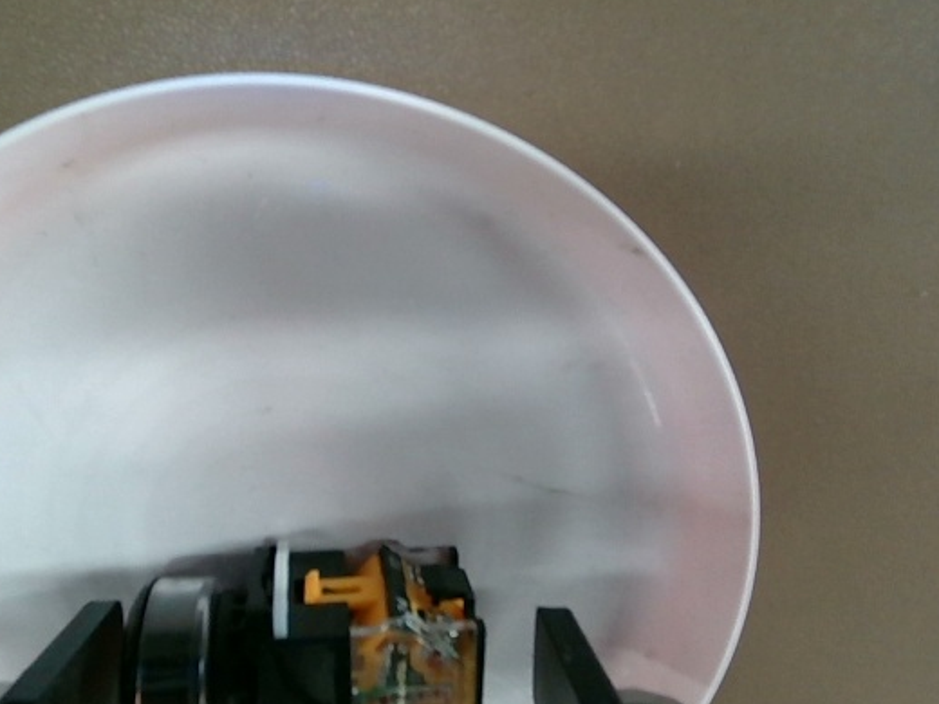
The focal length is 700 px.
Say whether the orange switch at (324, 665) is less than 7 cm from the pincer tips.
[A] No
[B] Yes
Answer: B
